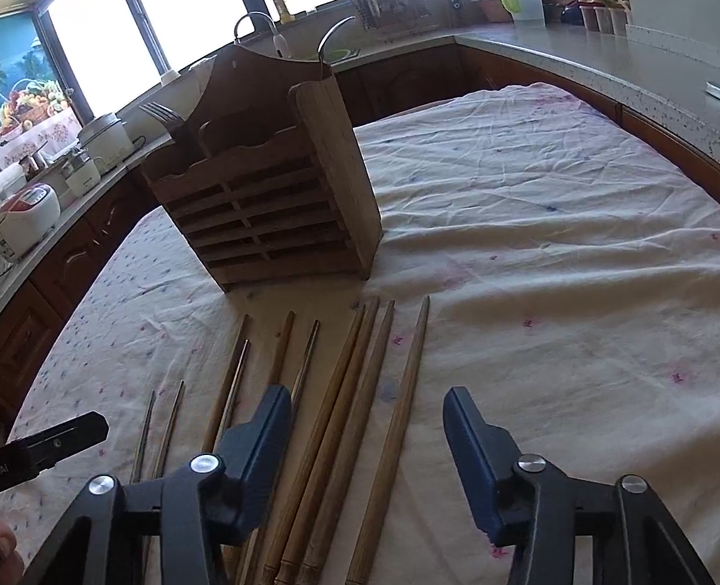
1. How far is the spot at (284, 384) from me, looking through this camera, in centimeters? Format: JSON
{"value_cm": 21.3}
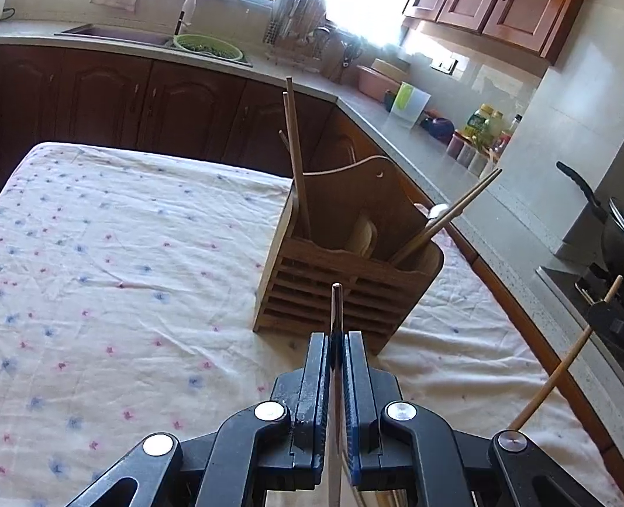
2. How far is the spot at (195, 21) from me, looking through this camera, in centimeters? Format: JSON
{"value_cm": 138.7}
